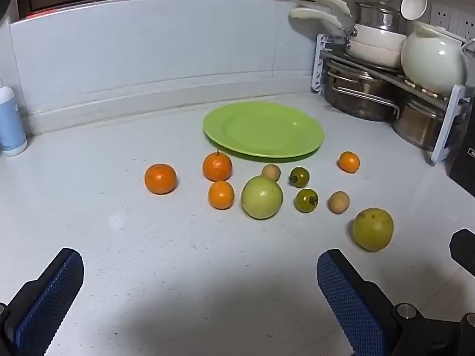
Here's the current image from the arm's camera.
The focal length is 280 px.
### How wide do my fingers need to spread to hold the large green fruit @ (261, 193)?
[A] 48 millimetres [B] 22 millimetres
A

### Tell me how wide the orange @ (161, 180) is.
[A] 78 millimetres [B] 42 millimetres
B

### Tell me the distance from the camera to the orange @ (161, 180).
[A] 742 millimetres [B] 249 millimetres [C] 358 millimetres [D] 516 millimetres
C

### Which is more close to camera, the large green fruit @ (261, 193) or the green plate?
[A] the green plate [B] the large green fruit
B

